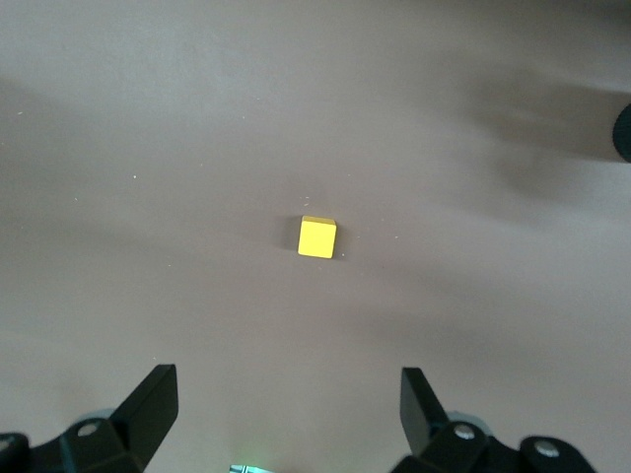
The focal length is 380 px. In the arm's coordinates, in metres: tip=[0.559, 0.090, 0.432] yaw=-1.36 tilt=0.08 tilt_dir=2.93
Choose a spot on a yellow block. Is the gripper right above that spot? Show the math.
Yellow block: pixel (316, 241)
Going straight down, the gripper lands at: (316, 229)
Offset right in the picture ~ 0.001 m
Offset up in the picture ~ -0.018 m
Picture right, in the arm's axes = (cos(yaw), sin(yaw)) = (cos(-1.36), sin(-1.36)) = (0.209, -0.978)
Picture up, in the arm's axes = (-sin(yaw), cos(yaw)) = (0.978, 0.209)
Move = offset right * picture right + offset up * picture up = 0.001 * (0.209, -0.978) + (-0.018) * (0.978, 0.209) = (-0.017, -0.005) m
Target = tip + move = (0.559, 0.090) + (-0.017, -0.005) = (0.542, 0.085) m
Length of the move = sqrt((-0.017)**2 + (-0.005)**2) = 0.018 m
Lined up (within 0.02 m)? 0.018 < 0.02, so yes
